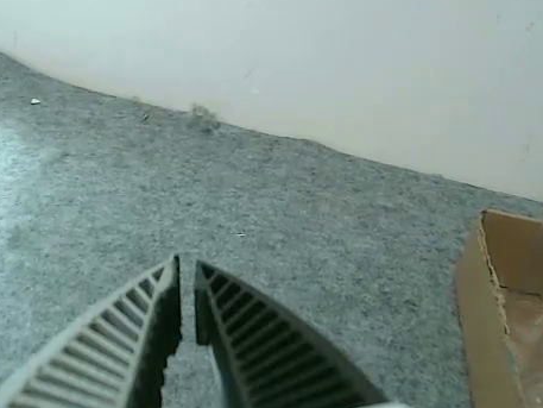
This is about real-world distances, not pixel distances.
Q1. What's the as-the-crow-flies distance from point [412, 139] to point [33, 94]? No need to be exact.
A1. Just about 383 millimetres.

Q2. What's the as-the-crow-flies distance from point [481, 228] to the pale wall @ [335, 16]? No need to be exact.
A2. Just about 230 millimetres.

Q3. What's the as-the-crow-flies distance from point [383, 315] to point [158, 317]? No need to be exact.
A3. Just about 295 millimetres.

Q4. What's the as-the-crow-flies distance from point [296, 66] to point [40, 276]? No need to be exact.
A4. Just about 305 millimetres.

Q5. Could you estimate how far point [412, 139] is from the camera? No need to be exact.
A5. 536 millimetres, roughly.

